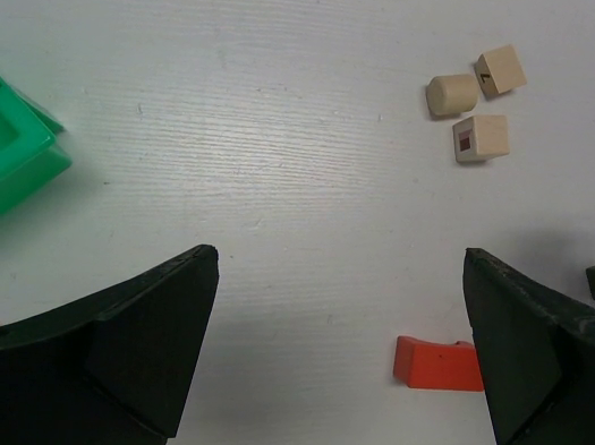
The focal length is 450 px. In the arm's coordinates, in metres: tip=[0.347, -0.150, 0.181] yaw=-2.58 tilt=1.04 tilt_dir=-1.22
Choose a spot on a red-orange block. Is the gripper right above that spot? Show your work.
Red-orange block: pixel (426, 366)
Spot straight below the gripper: (267, 257)
Gap right in the image: about 0.106 m
Gap up in the image: about -0.075 m
Image right, in the arm's axes = (cos(yaw), sin(yaw)) = (cos(-2.58), sin(-2.58)) = (-0.846, -0.533)
Image up, in the arm's axes = (-sin(yaw), cos(yaw)) = (0.533, -0.846)
Move = gap right * image right + gap up * image up = 0.106 * (-0.846, -0.533) + (-0.075) * (0.533, -0.846) = (-0.130, 0.007) m
Goal = tip + move = (0.347, -0.150) + (-0.130, 0.007) = (0.217, -0.143) m
Distance to move = sqrt((-0.130)^2 + 0.007^2) = 0.130 m
Lined up (within 0.02 m)? 0.130 >= 0.02, so no
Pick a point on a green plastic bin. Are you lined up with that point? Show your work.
Green plastic bin: pixel (31, 156)
Spot straight below the gripper: (267, 257)
Gap right in the image: about -0.120 m
Gap up in the image: about 0.046 m
Image right, in the arm's axes = (cos(yaw), sin(yaw)) = (cos(-2.58), sin(-2.58)) = (-0.846, -0.533)
Image up, in the arm's axes = (-sin(yaw), cos(yaw)) = (0.533, -0.846)
Move = gap right * image right + gap up * image up = -0.120 * (-0.846, -0.533) + 0.046 * (0.533, -0.846) = (0.126, 0.025) m
Goal = tip + move = (0.347, -0.150) + (0.126, 0.025) = (0.473, -0.125) m
Distance to move = sqrt(0.126^2 + 0.025^2) = 0.128 m
Lined up (within 0.02 m)? 0.128 >= 0.02, so no
